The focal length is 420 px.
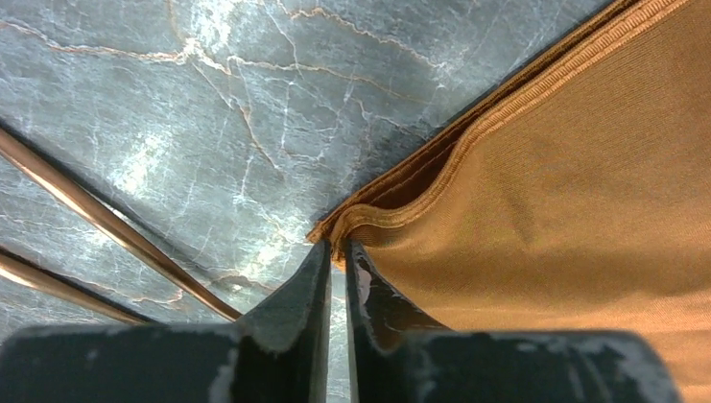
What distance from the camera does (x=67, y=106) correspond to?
0.414 feet

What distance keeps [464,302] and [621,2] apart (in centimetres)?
12.6

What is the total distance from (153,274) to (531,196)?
15.6 cm

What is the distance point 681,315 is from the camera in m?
0.193

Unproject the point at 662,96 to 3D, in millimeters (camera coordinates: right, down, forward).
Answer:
(90, -31, 124)

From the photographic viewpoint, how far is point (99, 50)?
0.114 meters

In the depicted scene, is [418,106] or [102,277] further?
[102,277]

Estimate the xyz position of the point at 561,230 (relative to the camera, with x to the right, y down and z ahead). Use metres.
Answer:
(0.079, 0.011, 0.161)

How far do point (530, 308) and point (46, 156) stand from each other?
0.202m

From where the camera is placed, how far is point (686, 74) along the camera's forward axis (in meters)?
0.119

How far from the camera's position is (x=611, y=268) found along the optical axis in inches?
6.87

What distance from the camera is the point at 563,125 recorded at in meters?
0.129

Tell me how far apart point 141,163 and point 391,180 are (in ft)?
0.279

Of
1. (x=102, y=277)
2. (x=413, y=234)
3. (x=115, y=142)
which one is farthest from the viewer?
(x=102, y=277)

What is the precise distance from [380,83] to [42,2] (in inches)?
3.68

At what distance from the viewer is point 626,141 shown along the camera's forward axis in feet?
0.441

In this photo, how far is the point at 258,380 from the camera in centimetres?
4.5

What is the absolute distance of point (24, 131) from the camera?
0.434 feet

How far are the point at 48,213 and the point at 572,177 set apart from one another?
0.193 m

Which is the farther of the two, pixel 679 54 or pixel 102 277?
pixel 102 277

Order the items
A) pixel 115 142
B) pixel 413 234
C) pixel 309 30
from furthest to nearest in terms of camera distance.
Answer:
pixel 413 234
pixel 115 142
pixel 309 30

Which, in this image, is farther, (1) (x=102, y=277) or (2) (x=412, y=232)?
(1) (x=102, y=277)

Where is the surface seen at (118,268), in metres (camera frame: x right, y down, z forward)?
(-0.101, 0.028, 0.173)
